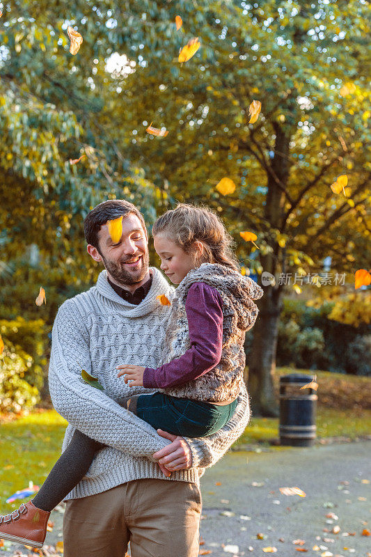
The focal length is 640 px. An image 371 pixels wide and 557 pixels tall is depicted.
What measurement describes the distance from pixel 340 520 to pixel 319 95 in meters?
5.81

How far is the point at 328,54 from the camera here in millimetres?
10539

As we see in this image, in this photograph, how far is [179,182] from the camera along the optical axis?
437 inches

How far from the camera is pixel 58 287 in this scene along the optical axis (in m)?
17.7

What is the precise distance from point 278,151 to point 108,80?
3.61 metres

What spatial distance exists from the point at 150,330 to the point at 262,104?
860 cm

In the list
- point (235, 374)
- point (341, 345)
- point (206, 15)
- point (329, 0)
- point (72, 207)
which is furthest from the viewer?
point (341, 345)

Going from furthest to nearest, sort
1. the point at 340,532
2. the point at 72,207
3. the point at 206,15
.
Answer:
the point at 206,15
the point at 72,207
the point at 340,532

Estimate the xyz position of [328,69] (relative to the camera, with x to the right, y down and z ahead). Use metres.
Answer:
(2.24, -3.29, 9.99)

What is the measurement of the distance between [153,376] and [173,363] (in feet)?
0.35

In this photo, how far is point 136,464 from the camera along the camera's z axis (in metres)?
2.44

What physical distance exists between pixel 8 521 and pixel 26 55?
7277 mm

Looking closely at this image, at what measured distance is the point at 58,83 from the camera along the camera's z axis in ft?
32.2

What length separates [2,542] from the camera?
204 inches

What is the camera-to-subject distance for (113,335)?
2.65 metres

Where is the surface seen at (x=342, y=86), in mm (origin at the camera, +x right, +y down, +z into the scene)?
(2450, -2987, 9898)

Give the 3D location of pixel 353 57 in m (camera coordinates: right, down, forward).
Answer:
(3.19, -4.18, 12.02)

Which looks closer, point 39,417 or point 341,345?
point 39,417

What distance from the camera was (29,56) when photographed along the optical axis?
8609mm

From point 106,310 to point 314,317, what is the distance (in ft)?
65.7

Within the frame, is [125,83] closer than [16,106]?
No

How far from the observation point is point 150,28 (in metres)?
7.98

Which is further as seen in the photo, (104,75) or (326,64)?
(104,75)
